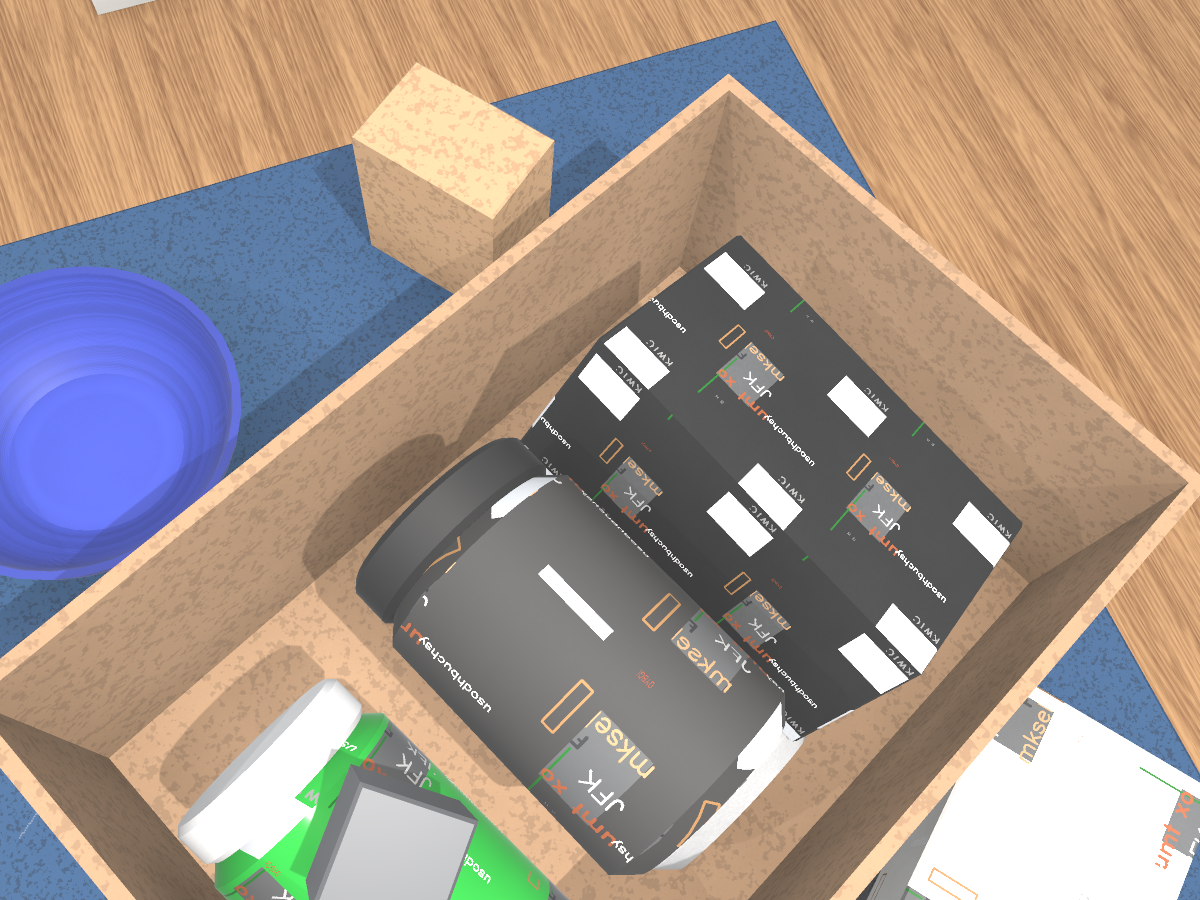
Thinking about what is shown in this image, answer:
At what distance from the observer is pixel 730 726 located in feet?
1.00

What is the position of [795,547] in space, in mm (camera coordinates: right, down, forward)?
(53, 27, 328)

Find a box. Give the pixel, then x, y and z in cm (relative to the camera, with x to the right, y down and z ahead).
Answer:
[449,178], at (-5.4, -9.7, 43.0)

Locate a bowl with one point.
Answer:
(105, 417)

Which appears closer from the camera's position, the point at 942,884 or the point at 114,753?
the point at 942,884

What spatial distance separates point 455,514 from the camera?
314mm

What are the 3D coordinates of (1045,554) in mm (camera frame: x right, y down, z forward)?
(166, 39, 448)

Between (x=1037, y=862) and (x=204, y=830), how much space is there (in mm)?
249

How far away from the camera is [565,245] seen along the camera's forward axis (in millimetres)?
392

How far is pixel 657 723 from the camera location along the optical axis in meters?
0.30

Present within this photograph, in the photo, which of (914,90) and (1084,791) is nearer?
(1084,791)

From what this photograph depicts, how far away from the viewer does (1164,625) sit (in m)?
1.33

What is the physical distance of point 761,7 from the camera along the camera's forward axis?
1.60 metres

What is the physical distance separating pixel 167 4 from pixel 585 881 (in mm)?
1429

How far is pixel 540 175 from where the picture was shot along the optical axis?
448mm

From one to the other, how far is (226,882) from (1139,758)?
11.14 inches

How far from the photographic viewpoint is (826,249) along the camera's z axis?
0.42 meters

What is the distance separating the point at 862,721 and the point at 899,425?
133 mm

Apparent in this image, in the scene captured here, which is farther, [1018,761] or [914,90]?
[914,90]
